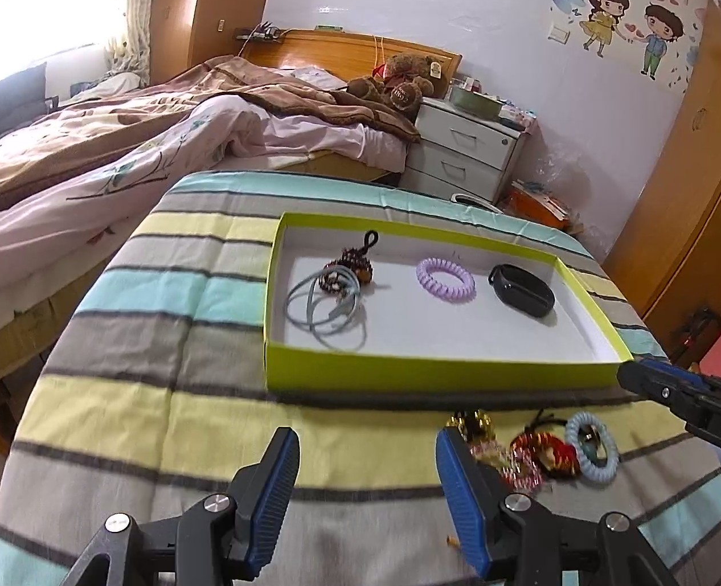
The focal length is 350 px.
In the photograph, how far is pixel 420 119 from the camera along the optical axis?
1.236m

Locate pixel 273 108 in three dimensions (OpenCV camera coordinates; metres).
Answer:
(-0.247, -0.538, 0.888)

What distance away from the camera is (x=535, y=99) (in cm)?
133.4

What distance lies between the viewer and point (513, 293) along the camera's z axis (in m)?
0.282

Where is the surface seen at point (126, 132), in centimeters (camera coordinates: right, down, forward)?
(-57.2, -42.1, 65.8)

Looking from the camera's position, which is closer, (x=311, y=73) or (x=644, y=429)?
(x=644, y=429)

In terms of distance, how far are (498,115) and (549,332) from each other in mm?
1180

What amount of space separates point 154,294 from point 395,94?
1297 millimetres

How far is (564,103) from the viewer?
1270 mm

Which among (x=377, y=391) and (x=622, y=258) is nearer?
(x=377, y=391)

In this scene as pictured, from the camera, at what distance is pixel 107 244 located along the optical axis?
50.6 centimetres

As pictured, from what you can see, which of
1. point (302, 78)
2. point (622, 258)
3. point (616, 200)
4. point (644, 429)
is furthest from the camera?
point (302, 78)

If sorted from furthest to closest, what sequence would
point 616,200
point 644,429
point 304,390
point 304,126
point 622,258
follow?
point 616,200 > point 622,258 > point 304,126 > point 644,429 > point 304,390

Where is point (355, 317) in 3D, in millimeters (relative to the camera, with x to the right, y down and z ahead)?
(-3, 16, 235)

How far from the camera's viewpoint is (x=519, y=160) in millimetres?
1474

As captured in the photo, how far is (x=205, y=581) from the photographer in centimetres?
4.4

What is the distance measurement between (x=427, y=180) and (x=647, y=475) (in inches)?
52.17

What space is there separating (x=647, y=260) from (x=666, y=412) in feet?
3.251

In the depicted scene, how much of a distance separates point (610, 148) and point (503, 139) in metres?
0.672

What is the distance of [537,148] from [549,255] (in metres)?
1.409

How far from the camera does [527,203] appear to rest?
137.1 cm

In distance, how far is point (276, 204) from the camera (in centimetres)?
35.2
